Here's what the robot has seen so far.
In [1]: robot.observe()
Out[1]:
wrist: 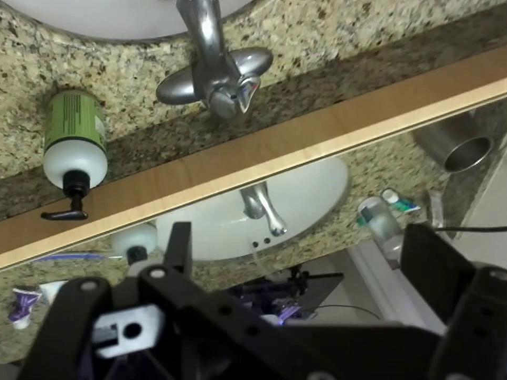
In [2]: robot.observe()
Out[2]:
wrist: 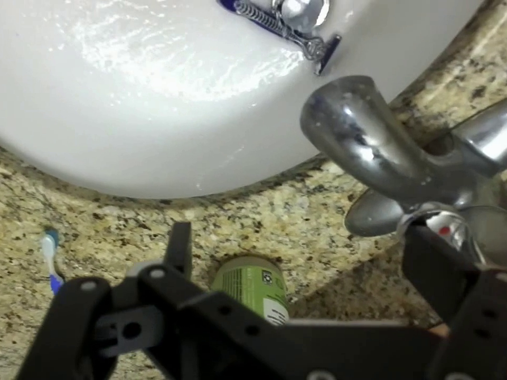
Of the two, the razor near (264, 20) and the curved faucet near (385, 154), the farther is the razor.
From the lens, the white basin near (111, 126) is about 35.3 cm away.
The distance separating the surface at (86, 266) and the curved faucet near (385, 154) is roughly 29.8 cm.
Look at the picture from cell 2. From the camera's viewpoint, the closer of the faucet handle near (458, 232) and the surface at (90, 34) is the faucet handle near (458, 232).
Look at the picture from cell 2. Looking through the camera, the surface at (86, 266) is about 36.3 cm away.
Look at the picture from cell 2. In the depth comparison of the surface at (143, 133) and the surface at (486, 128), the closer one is the surface at (486, 128).
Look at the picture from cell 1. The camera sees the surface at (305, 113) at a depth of 49.7 cm.
